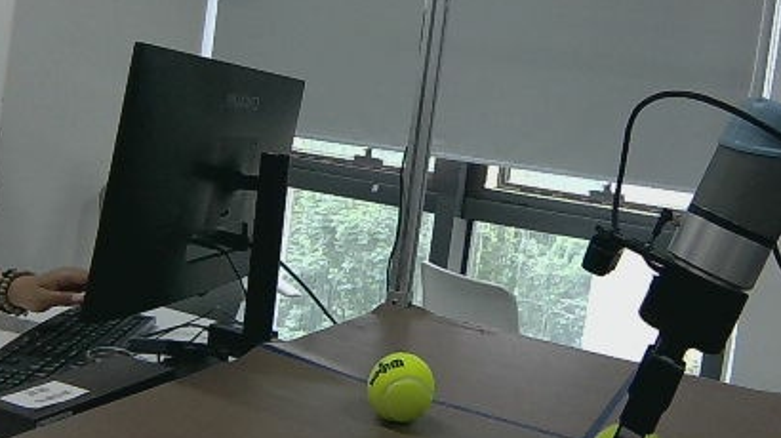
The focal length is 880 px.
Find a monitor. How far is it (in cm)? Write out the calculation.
Position in the image: (195, 195)
Opposite edges: (181, 302), (228, 63)
Size in pixels = √((228 − 181)² + (302 − 63)²) = 244 px
Real size ≈ 31.6 cm
Depth = focal length × real size ÷ size in pixels = 880 × 31.6 ÷ 244 = 114.0 cm
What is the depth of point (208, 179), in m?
1.159
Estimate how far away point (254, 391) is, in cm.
91.2
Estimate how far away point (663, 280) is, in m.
0.729
